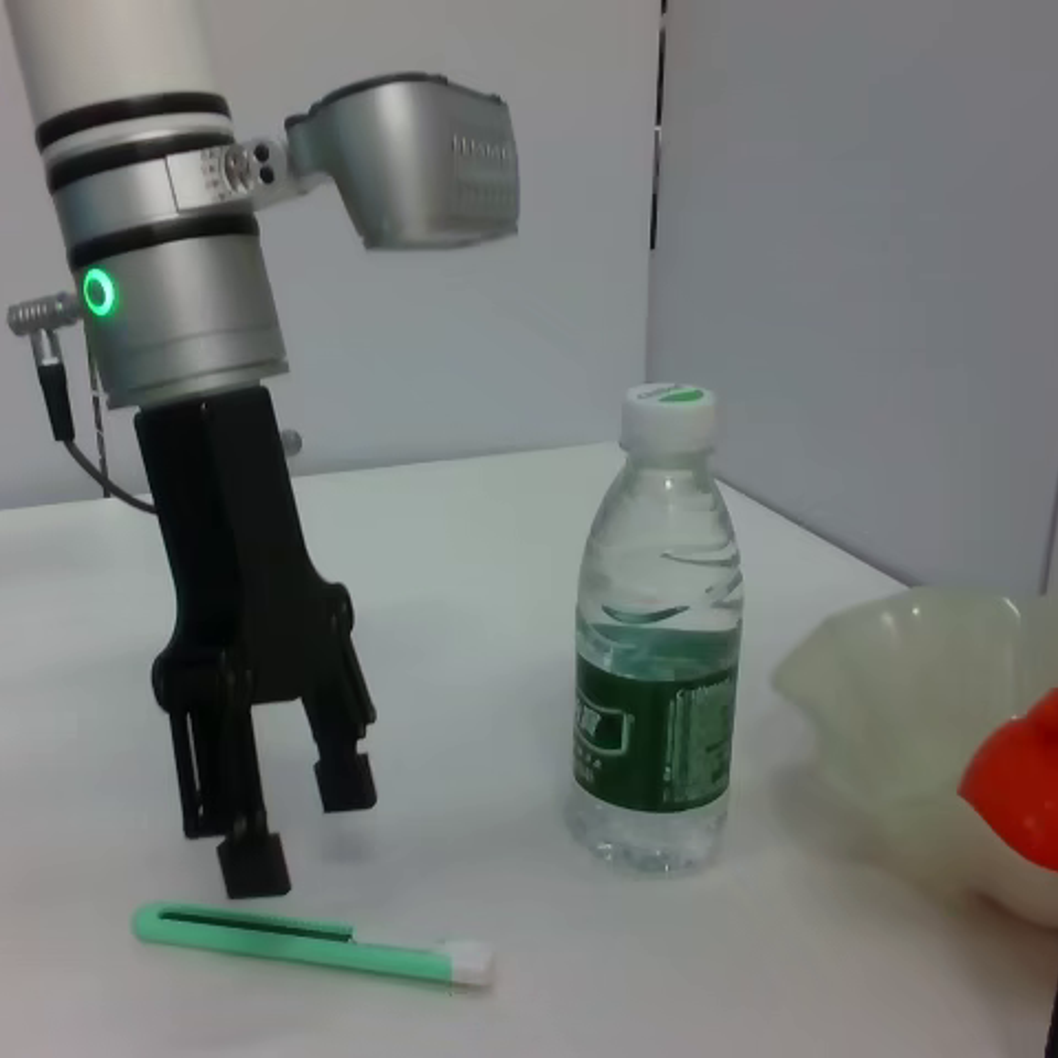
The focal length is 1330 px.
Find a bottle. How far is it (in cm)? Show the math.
Position in the image: (662, 640)
Opposite edges: (639, 868), (676, 386)
Apparent span = √((676 - 639)² + (868 - 386)²) = 483 px
Real span ≈ 18.1 cm
Distance from the camera = focal length × real span / apparent span = 1330 × 18.1 / 483 = 49.8 cm
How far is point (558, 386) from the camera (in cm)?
101.3
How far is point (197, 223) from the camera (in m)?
0.381
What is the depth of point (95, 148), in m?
0.371
